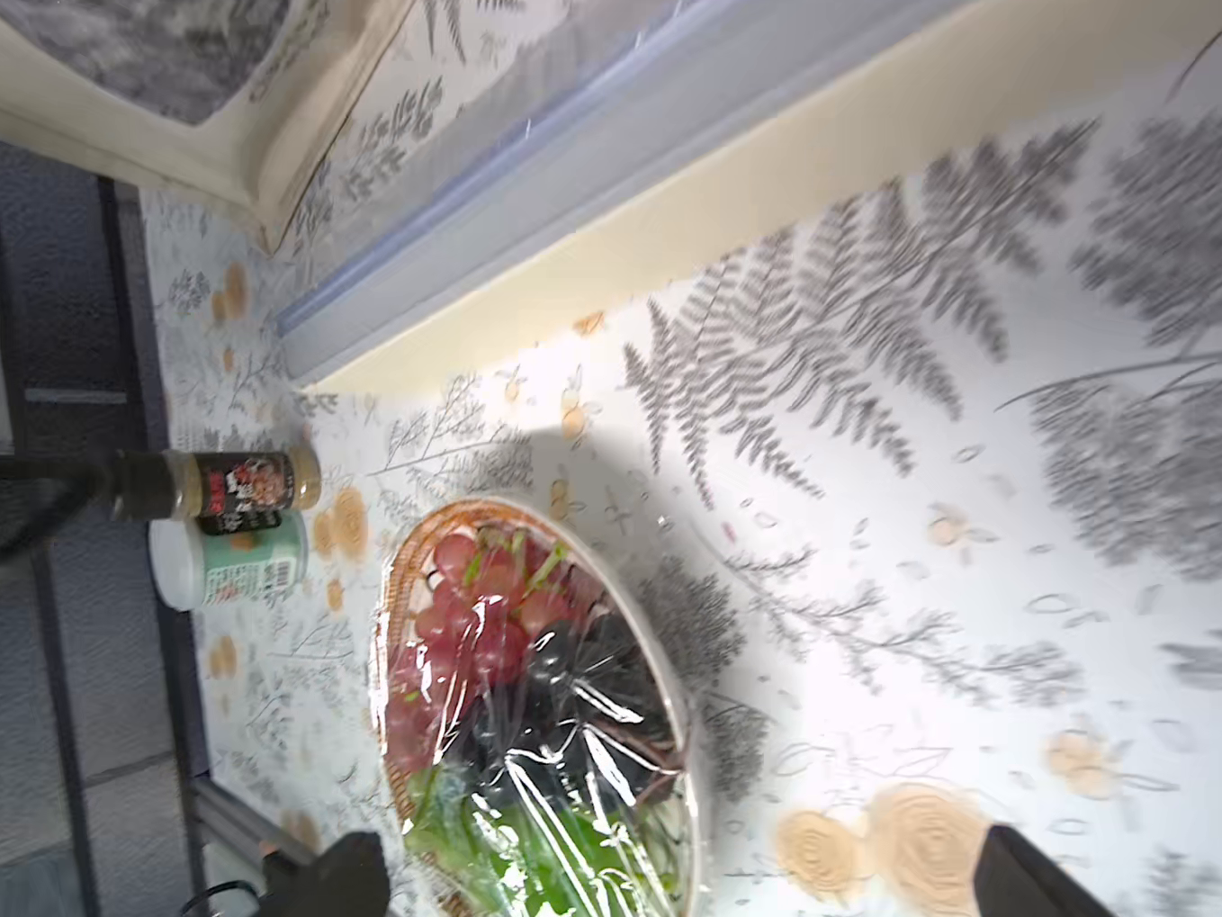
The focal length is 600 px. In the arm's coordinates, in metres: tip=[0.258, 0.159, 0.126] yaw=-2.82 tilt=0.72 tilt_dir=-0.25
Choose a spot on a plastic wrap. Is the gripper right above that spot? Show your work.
Plastic wrap: pixel (527, 691)
Spot straight below the gripper: (901, 662)
Gap right in the image ≈ -0.124 m
Gap up in the image ≈ -0.023 m
Image right, in the arm's axes = (cos(yaw), sin(yaw)) = (cos(-2.82), sin(-2.82)) = (-0.949, -0.316)
Image up, in the arm's axes = (-sin(yaw), cos(yaw)) = (0.316, -0.949)
Move = gap right × image right + gap up × image up = -0.124 × (-0.949, -0.316) + (-0.023) × (0.316, -0.949) = (0.110, 0.061) m
Goal = tip + move = (0.258, 0.159) + (0.110, 0.061) = (0.368, 0.220) m
Length of the move = √(0.110² + 0.061²) = 0.126 m
Lined up (within 0.02 m)? 0.126 ≥ 0.02, so no
